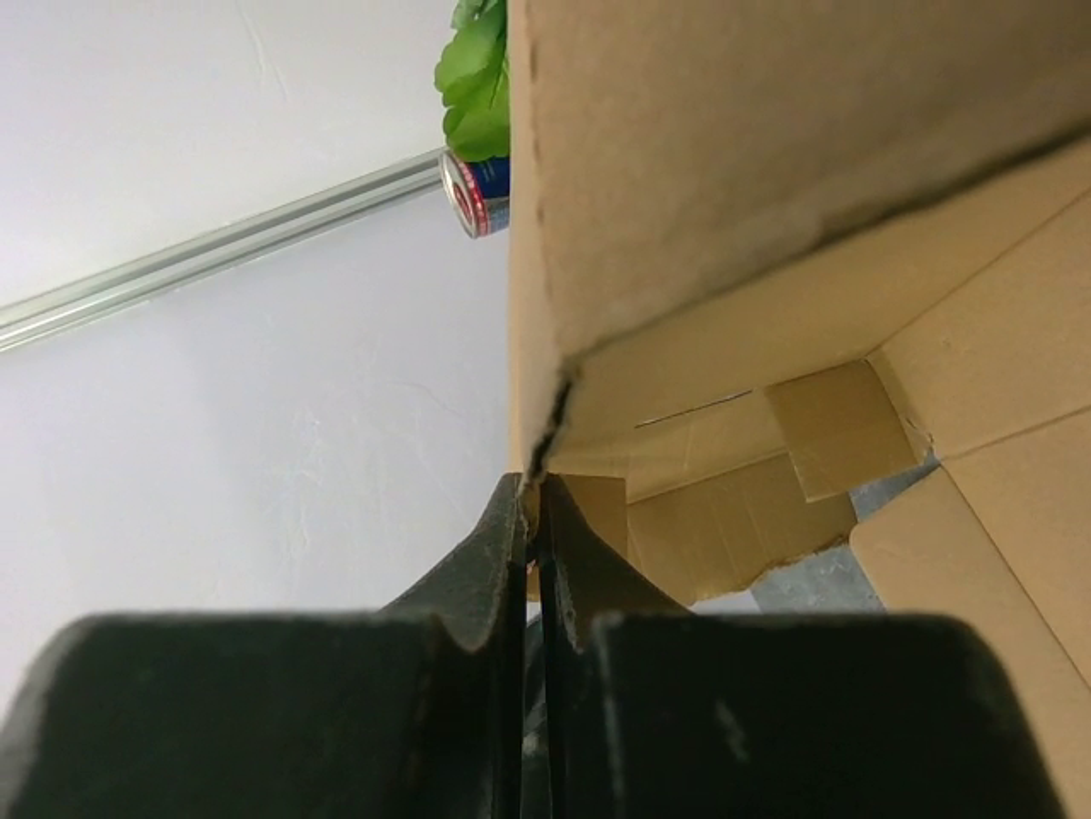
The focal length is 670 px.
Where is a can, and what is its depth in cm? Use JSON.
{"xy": [479, 186], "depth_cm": 35.8}
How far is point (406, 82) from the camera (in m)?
0.611
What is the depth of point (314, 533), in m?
0.656
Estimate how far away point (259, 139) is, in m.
0.597
